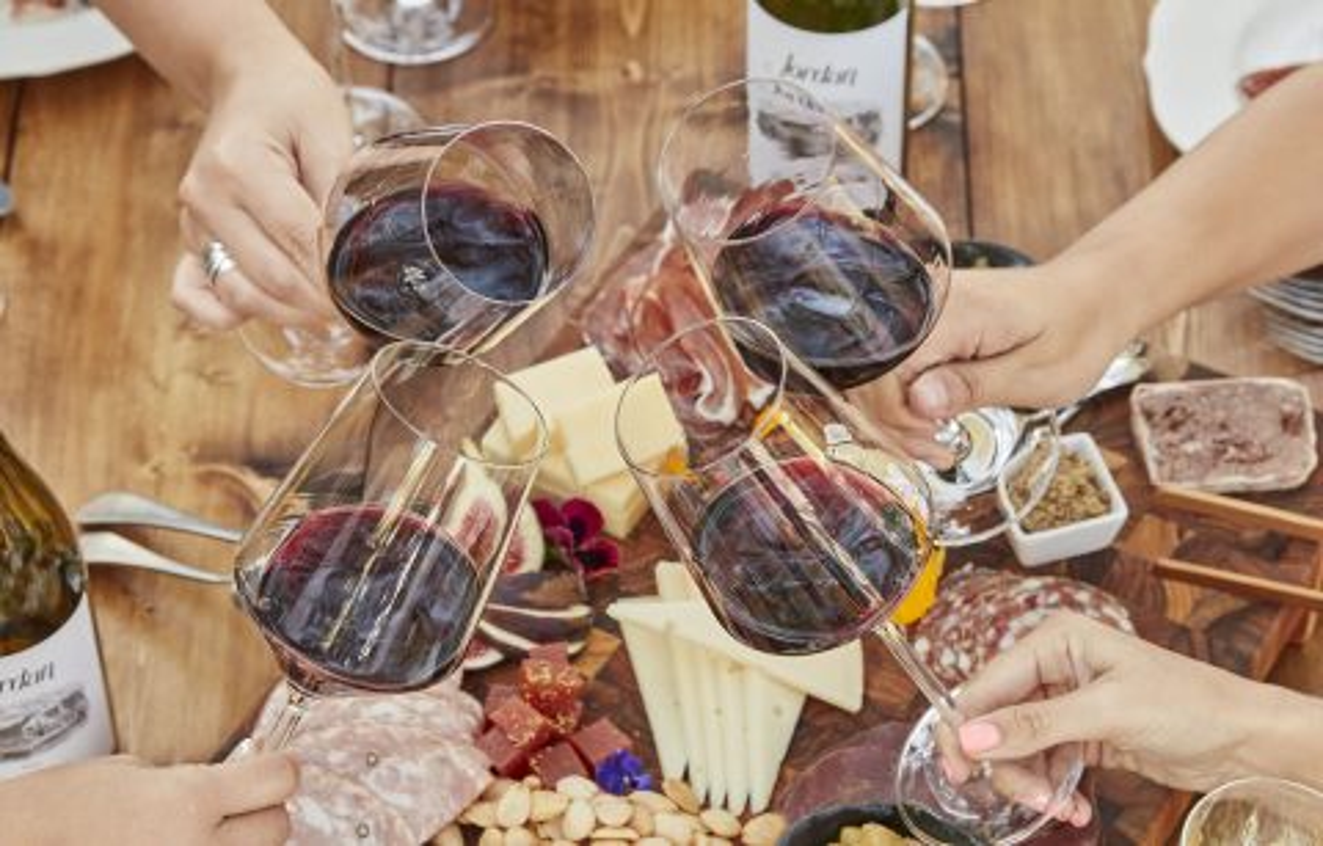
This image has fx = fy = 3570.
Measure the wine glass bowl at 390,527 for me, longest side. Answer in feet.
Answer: 0.5
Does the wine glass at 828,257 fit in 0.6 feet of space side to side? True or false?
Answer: True
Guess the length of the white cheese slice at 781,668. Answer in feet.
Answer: 0.3
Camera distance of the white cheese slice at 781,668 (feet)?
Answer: 4.7
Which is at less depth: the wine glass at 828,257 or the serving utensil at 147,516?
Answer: wine glass
